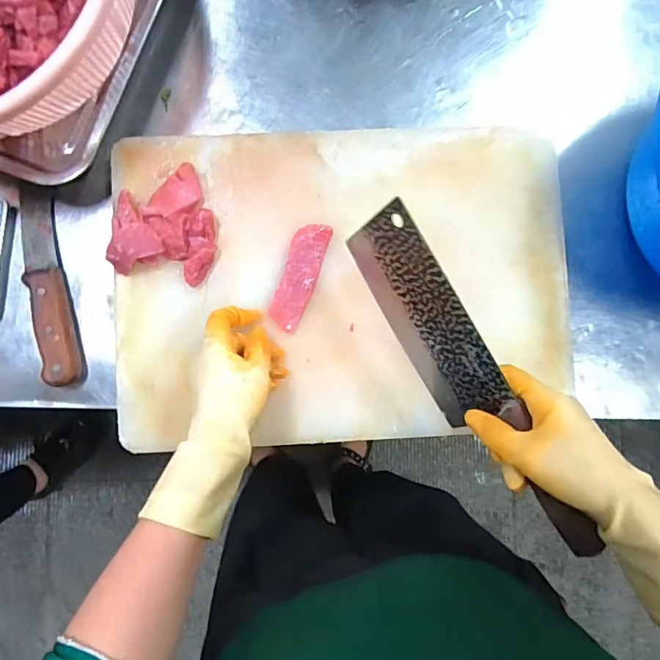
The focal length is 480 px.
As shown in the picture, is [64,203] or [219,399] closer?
[219,399]

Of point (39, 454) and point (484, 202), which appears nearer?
point (484, 202)

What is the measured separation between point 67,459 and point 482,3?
4.140 ft

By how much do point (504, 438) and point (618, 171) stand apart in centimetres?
32.7

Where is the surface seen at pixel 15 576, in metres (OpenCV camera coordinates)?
(-0.789, 0.620, 1.197)

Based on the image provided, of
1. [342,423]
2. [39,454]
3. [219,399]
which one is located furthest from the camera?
[39,454]

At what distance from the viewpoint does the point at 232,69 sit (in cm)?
49.7

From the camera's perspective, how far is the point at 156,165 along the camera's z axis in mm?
470

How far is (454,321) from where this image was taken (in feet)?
1.210

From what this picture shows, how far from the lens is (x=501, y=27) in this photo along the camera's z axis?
1.645 feet

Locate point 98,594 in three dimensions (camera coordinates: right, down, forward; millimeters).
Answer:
(-144, 164, 296)

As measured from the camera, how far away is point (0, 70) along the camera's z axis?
0.444 metres

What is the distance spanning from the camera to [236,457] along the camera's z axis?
0.352 m

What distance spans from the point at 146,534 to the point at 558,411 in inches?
11.49

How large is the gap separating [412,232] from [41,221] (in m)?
0.374

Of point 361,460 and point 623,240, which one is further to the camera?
point 361,460

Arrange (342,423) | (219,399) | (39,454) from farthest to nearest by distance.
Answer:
(39,454) > (342,423) > (219,399)

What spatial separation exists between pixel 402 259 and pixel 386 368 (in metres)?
0.128

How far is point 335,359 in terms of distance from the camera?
47.0 centimetres

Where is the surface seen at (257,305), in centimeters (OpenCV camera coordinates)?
(-7.2, -2.4, 46.8)

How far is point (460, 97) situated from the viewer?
1.642 feet

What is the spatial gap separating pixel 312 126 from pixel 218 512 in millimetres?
384

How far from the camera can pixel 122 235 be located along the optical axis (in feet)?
1.441
